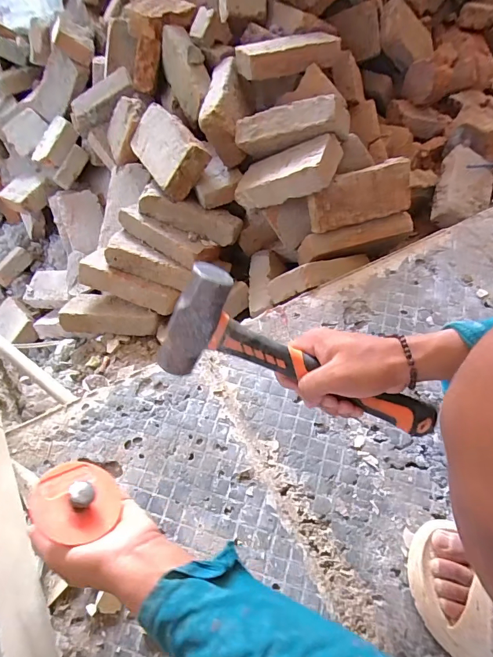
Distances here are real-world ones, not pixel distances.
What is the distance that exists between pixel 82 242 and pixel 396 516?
84.9cm

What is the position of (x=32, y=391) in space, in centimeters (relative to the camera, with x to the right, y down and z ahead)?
(-39.6, 11.7, 70.1)

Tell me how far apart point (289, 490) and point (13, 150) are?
1.154 m

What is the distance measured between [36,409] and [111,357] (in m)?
0.158

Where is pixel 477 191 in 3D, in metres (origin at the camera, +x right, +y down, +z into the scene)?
(0.439, -0.259, 0.795)

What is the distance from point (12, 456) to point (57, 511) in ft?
0.783

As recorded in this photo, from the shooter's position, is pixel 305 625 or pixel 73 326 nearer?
pixel 305 625

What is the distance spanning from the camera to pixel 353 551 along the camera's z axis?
44.2 centimetres

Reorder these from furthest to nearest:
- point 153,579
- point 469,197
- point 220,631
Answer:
point 469,197 → point 153,579 → point 220,631

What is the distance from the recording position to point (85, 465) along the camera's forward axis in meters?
0.365

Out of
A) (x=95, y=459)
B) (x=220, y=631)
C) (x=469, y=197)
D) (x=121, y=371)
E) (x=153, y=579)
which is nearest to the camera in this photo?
(x=220, y=631)

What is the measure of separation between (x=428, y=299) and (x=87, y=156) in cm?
82.5

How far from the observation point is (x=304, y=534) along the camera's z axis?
0.452 metres

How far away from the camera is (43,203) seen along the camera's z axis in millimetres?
1031

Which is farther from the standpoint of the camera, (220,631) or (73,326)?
(73,326)

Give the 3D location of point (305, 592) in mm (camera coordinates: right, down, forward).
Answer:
(66, 297, 420)

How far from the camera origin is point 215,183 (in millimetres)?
742

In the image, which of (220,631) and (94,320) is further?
(94,320)

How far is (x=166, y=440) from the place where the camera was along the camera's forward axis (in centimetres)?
51.3

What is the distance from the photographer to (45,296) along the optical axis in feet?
3.104

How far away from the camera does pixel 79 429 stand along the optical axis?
524mm

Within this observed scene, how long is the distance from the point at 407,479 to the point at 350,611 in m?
0.166

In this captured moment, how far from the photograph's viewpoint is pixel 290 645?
25.3 centimetres
